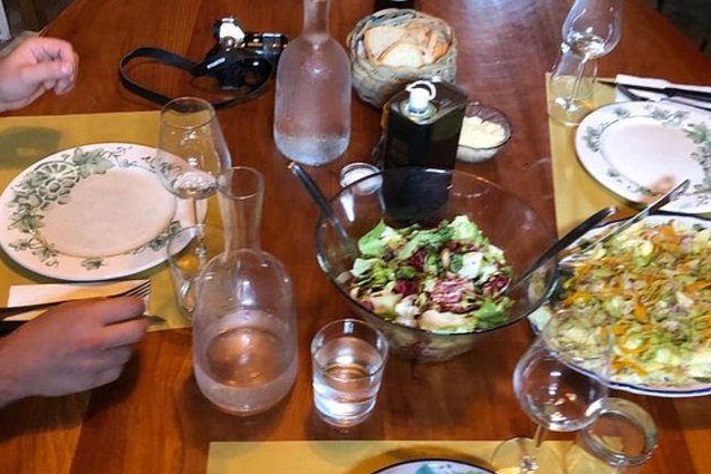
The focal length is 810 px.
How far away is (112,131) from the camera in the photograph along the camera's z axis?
123 centimetres

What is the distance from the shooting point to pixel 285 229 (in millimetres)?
1087

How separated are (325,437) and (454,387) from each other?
16 centimetres

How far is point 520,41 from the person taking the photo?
57.9 inches

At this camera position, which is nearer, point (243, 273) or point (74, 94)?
point (243, 273)

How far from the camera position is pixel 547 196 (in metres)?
1.16

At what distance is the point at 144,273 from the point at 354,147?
1.24 ft

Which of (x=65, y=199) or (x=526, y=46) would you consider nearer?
(x=65, y=199)

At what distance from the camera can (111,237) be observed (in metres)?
1.06

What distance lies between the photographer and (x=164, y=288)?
992 mm

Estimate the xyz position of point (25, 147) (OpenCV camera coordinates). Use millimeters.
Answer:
(-484, -131, 1197)

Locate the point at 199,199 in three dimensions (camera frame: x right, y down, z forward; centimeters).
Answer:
(-21, -5, 108)

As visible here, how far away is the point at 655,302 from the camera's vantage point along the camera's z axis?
3.18ft

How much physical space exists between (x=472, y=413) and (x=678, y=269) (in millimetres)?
339

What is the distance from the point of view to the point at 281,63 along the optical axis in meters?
1.15

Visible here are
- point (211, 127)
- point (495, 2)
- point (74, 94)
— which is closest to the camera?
point (211, 127)

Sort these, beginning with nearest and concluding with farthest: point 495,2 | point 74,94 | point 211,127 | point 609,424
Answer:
1. point 609,424
2. point 211,127
3. point 74,94
4. point 495,2

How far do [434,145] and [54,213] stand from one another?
51 centimetres

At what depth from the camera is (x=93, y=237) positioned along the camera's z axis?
106cm

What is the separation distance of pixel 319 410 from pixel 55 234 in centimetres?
44

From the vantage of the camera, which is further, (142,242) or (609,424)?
(142,242)

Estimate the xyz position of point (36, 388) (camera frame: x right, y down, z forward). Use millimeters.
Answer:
(-331, 157, 845)

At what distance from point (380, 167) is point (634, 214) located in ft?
1.19
